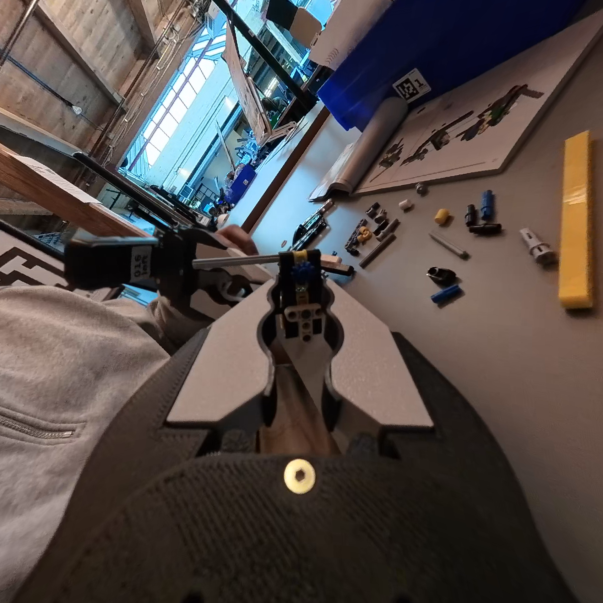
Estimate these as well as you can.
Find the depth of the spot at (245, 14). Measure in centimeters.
457.4 cm, roughly.
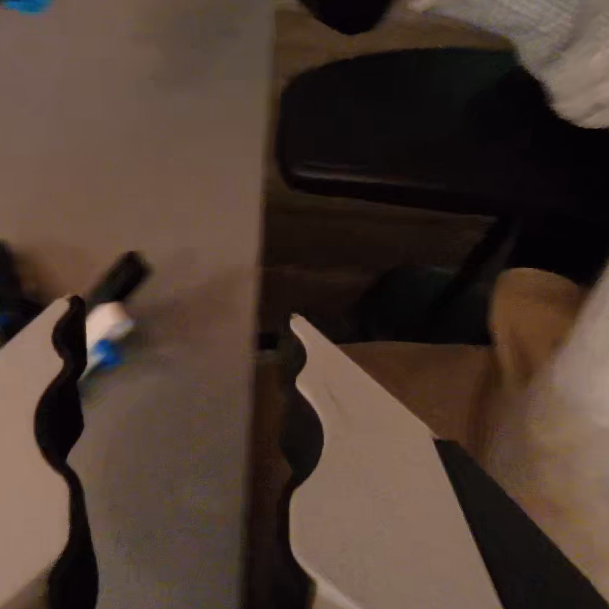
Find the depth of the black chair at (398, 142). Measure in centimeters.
26.9 cm, roughly.
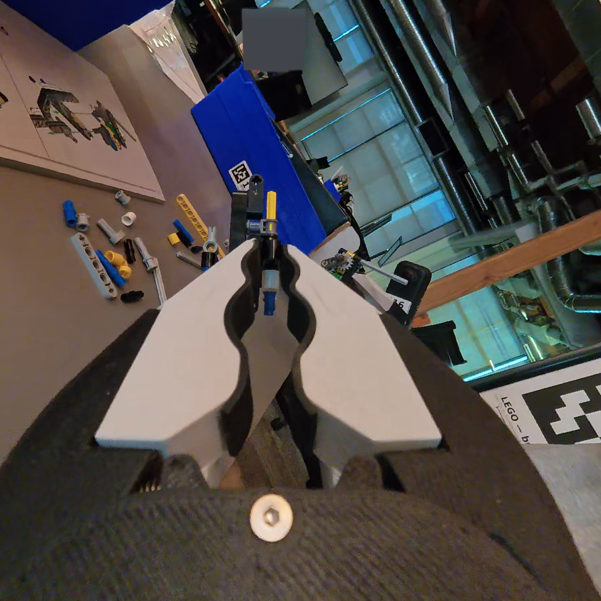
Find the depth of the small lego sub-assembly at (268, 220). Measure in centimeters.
15.2 cm, roughly.
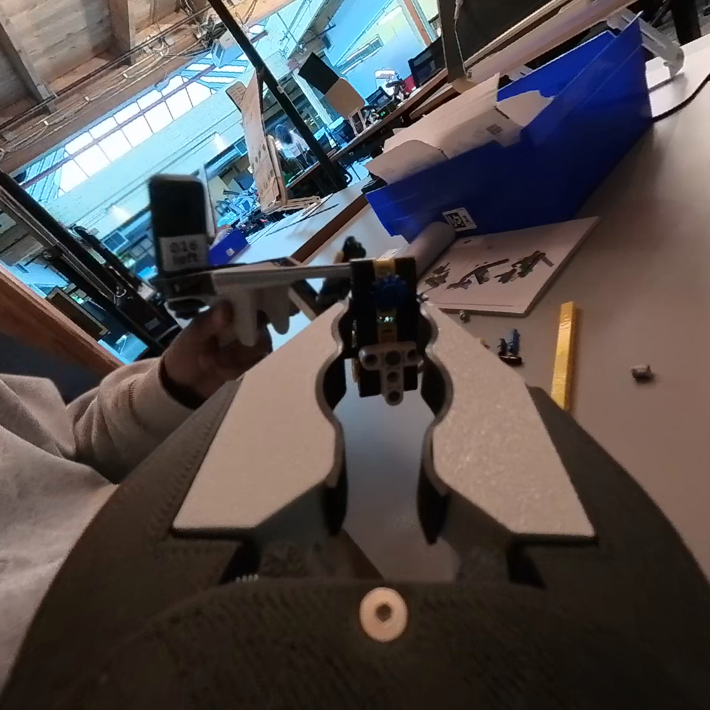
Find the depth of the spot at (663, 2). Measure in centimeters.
203.9 cm, roughly.
